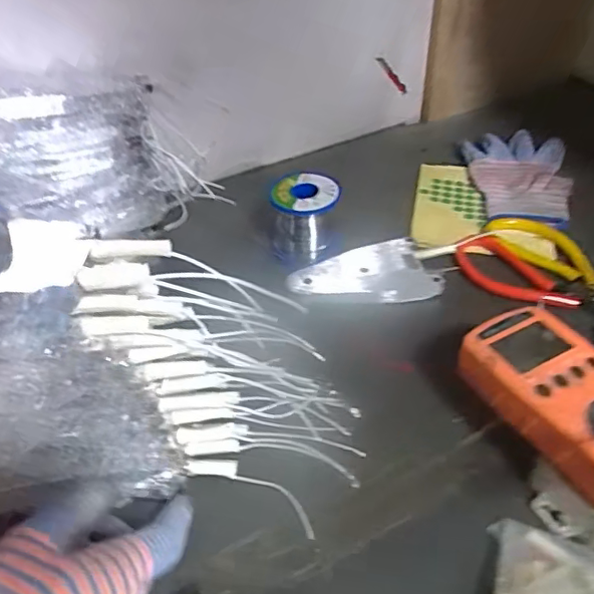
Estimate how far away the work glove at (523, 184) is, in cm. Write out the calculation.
Edges: (471, 179), (572, 180)
Real size ≈ 10.9 cm
Apparent size = sqrt((572 - 471)^2 + (180 - 179)^2) = 101 px
Focal length ≈ 560 px
Distance from the camera = focal length * real size / apparent size = 560 * 10.9 / 101 = 60.4 cm
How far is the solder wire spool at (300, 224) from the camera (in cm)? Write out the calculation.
Edges: (303, 172), (303, 264)
Real size ≈ 8.4 cm
Apparent size = 264 - 172 = 92 px
Distance from the camera = focal length * real size / apparent size = 560 * 8.4 / 92 = 51.1 cm
